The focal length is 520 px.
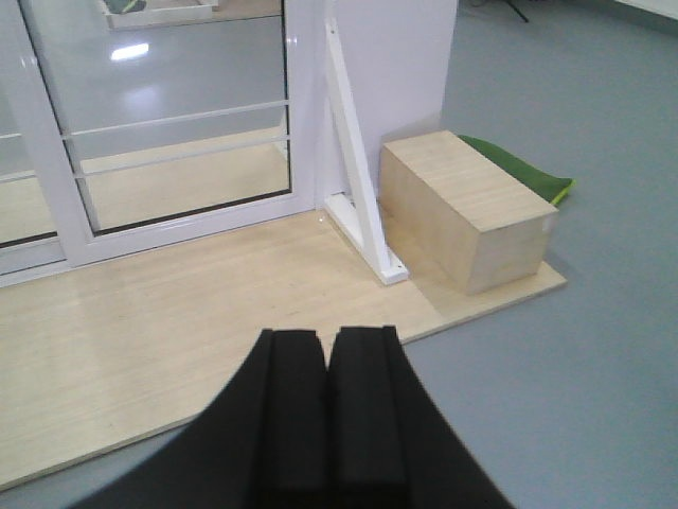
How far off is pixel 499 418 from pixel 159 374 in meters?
0.730

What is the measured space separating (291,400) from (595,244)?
5.530 feet

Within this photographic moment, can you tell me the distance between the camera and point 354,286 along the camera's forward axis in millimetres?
1386

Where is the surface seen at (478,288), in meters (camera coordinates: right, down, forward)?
(0.388, 0.142, 1.362)

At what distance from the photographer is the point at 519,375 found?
1193 millimetres

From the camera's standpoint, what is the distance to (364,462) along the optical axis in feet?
0.282

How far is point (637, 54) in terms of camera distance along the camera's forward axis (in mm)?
2987

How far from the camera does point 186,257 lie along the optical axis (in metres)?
1.472

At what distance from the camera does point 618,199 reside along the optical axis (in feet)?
5.849

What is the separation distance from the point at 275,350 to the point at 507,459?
106.3 cm

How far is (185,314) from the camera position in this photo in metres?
1.296

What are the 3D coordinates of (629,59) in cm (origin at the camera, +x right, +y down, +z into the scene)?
(165.1, -95.7, 290.2)

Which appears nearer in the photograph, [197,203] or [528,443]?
[528,443]

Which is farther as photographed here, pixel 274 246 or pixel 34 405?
pixel 274 246

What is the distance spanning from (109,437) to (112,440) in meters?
0.010

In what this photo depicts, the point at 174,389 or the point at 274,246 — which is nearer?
the point at 174,389

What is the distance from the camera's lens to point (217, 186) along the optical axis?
1509mm

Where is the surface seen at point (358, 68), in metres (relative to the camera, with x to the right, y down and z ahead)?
(0.084, -0.460, 1.460)

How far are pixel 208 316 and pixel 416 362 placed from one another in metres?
0.513

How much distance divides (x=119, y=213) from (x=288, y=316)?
55.2 cm

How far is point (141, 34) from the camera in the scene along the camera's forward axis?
1199mm
